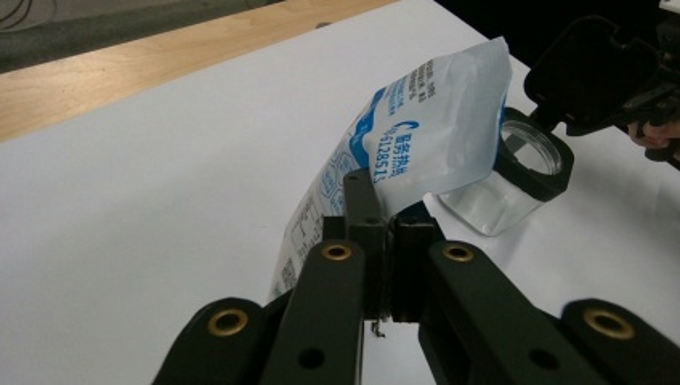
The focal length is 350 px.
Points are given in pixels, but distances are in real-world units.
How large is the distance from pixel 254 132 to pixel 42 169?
5.89 inches

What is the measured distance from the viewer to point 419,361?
9.21 inches

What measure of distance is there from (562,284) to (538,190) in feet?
0.38

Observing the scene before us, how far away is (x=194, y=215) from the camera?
24.6 cm

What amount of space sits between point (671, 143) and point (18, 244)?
1.795 ft

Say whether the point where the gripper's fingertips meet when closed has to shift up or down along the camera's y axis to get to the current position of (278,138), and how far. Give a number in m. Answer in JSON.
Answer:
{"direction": "up", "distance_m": 0.050}

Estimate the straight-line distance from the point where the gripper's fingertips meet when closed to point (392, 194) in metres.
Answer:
0.01

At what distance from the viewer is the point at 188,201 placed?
251 millimetres

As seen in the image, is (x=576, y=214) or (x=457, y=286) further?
(x=576, y=214)

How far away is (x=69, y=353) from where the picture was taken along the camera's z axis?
0.18 m

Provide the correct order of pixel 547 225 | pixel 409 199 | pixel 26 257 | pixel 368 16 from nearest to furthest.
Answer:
pixel 409 199 → pixel 26 257 → pixel 547 225 → pixel 368 16

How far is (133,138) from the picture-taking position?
0.27 metres

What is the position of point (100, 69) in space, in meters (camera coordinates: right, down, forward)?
(-0.222, -0.114, 0.320)

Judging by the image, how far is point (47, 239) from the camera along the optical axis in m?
0.21

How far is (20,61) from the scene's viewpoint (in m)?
1.09

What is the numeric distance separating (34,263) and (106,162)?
0.08 m

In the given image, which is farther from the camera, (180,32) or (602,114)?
(180,32)

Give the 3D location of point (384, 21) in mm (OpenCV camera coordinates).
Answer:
(63, -247, 500)

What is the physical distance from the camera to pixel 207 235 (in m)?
0.24

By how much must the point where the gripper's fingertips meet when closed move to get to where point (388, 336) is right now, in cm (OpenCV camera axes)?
(2.4, 9.6, 12.7)

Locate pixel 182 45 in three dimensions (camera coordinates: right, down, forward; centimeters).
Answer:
(-17.0, -15.8, 37.2)

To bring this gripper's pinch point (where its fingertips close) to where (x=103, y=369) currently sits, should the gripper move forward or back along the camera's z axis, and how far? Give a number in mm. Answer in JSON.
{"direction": "forward", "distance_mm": 70}

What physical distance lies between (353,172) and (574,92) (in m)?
0.27

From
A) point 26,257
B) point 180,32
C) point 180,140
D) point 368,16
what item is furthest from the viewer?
point 368,16

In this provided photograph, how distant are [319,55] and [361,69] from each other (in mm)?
52

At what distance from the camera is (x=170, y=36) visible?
376 mm

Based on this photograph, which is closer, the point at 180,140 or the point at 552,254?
the point at 180,140
